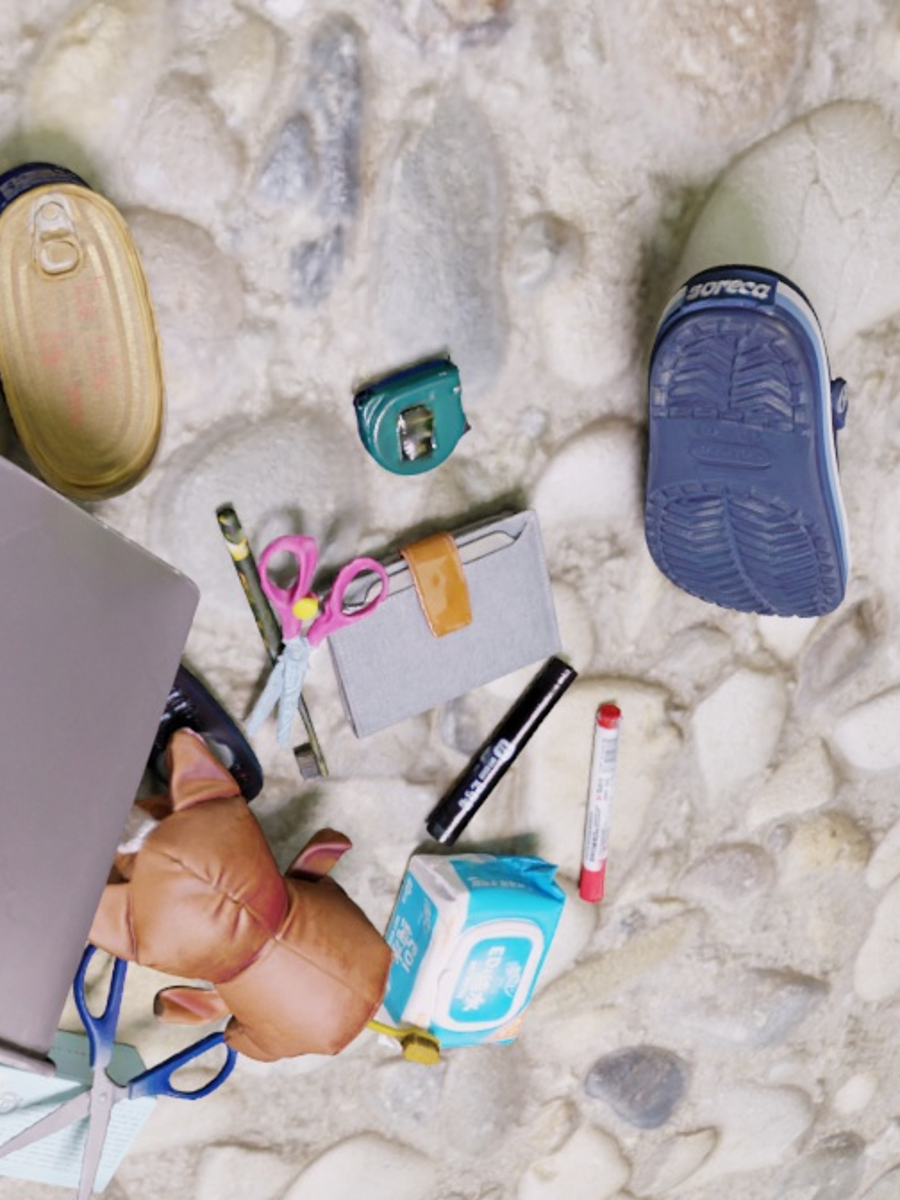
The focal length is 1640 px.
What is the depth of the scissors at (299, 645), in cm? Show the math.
Opposite edges: (314, 538), (248, 734)
Physical size across the view ≈ 10.9 cm
Apparent size = √((314 - 248)² + (734 - 538)²) = 207 px
Distance = focal length × physical size / apparent size = 1640 × 10.9 / 207 = 86.4 cm
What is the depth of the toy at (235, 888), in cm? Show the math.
Opposite edges: (114, 856), (365, 1025)
Physical size across the view ≈ 16.5 cm
Apparent size = √((365 - 114)² + (1025 - 856)²) = 303 px
Distance = focal length × physical size / apparent size = 1640 × 16.5 / 303 = 89.3 cm
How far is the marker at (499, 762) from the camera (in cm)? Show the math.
Opposite edges: (565, 660), (433, 841)
Physical size across the view ≈ 13.3 cm
Apparent size = √((565 - 433)² + (841 - 660)²) = 224 px
Distance = focal length × physical size / apparent size = 1640 × 13.3 / 224 = 97.4 cm
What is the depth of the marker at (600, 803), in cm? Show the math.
Opposite edges: (610, 702), (590, 903)
Physical size across the view ≈ 12.7 cm
Apparent size = √((610 - 590)² + (903 - 702)²) = 202 px
Distance = focal length × physical size / apparent size = 1640 × 12.7 / 202 = 103.1 cm
